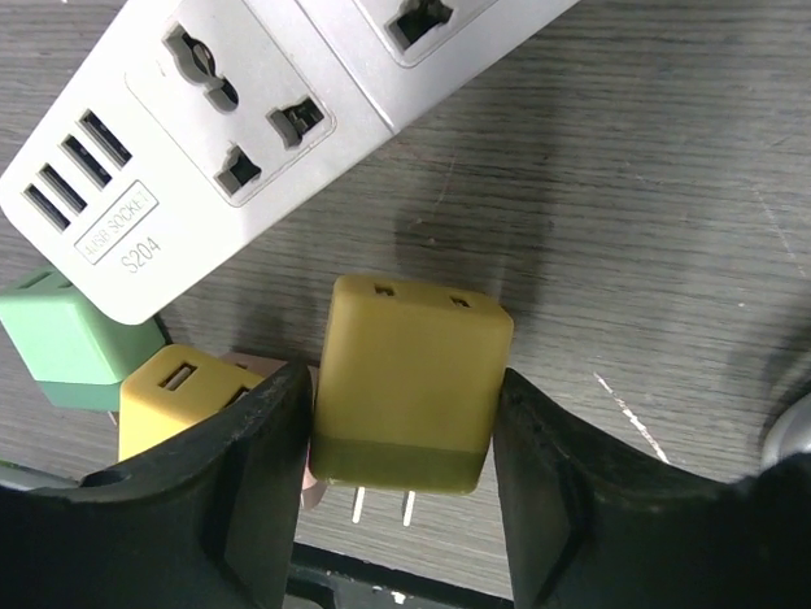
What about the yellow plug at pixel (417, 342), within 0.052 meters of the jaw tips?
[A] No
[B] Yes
[B] Yes
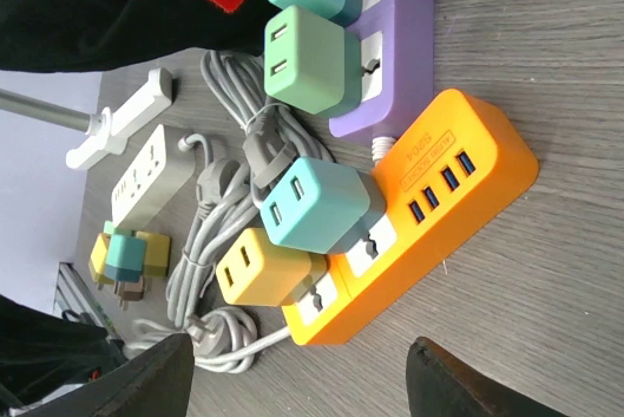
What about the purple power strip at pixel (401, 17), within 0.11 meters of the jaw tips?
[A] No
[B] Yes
[A] No
